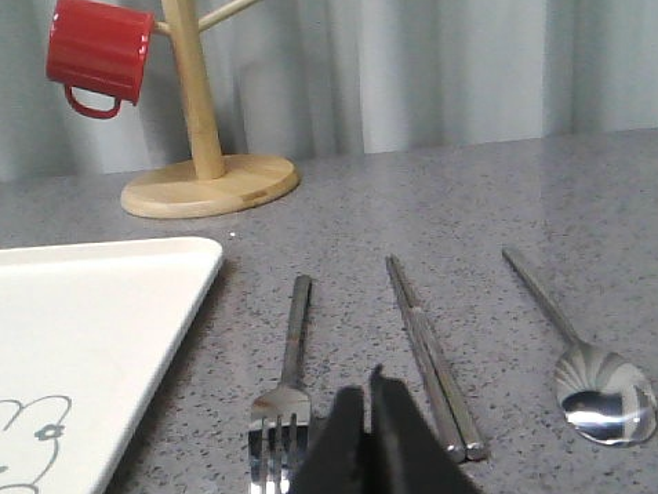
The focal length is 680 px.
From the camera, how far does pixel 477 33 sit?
620mm

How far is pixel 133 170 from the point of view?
692 mm

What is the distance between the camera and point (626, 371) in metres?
0.270

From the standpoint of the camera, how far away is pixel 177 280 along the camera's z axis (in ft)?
1.370

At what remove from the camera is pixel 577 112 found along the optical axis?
64.6 cm

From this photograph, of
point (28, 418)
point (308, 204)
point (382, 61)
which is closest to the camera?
point (28, 418)

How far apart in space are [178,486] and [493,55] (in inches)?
19.78

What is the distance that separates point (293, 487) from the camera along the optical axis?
8.2cm

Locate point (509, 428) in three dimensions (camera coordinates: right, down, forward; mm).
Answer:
(70, 70, 261)

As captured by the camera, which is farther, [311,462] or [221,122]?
[221,122]

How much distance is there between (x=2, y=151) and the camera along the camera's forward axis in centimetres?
69.6

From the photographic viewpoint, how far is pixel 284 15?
2.026 feet

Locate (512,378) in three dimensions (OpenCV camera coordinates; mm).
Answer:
(79, 57, 291)

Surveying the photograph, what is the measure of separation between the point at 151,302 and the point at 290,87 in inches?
12.42

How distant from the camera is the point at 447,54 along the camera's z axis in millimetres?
633

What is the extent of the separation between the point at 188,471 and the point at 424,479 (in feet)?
0.647

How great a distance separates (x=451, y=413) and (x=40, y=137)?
556 millimetres

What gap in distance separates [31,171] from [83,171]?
0.177 feet

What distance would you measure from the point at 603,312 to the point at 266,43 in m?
0.412

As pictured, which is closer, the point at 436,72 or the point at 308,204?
the point at 308,204

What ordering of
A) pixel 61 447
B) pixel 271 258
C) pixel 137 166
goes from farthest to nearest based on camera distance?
pixel 137 166
pixel 271 258
pixel 61 447

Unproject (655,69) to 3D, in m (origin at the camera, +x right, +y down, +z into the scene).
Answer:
(0.302, -0.164, 0.620)

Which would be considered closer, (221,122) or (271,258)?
(271,258)
